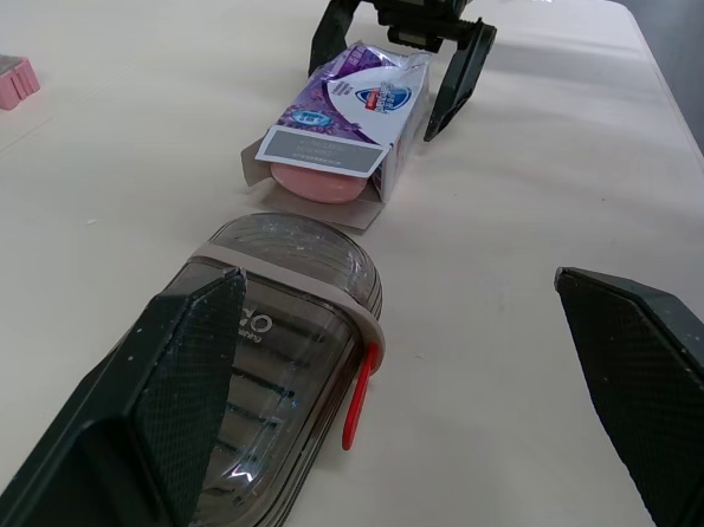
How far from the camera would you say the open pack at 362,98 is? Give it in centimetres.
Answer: 25.4 cm.
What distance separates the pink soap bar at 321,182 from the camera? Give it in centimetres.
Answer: 22.7 cm.
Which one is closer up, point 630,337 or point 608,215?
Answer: Point 630,337.
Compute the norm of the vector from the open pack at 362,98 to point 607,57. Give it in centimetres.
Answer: 31.5 cm.
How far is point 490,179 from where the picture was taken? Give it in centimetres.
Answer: 28.1 cm.
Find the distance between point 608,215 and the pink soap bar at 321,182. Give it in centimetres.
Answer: 16.6 cm.
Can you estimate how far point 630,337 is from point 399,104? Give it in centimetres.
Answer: 20.5 cm.
